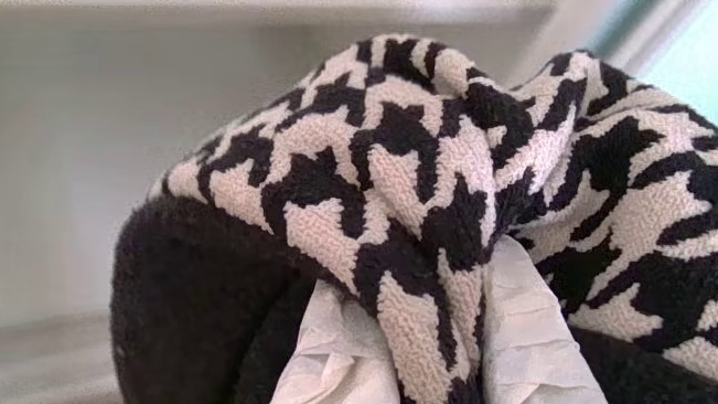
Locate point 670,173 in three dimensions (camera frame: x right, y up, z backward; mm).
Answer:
(58, 5, -134)

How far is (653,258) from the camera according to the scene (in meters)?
0.129

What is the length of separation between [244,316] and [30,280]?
86.4 cm

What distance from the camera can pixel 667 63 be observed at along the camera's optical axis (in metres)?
0.615

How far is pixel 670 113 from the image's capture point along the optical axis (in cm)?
14.2

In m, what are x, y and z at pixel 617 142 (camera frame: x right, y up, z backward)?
(0.051, 0.011, -0.143)

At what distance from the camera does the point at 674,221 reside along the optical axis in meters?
0.130

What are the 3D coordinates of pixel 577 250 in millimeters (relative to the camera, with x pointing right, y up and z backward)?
(42, -10, -140)

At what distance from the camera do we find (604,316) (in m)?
0.131

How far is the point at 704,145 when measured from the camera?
0.136 meters

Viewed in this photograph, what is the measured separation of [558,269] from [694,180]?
0.029m

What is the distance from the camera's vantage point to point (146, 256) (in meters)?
0.151

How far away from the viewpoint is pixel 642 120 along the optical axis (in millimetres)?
142

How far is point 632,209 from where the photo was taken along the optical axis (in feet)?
0.443
